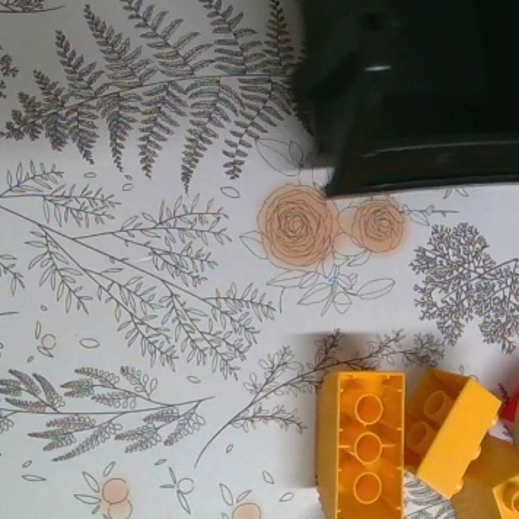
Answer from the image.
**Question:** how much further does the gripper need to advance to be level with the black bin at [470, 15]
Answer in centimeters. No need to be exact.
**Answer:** 25 cm

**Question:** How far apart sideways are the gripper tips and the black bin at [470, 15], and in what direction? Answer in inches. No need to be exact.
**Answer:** 5 in right

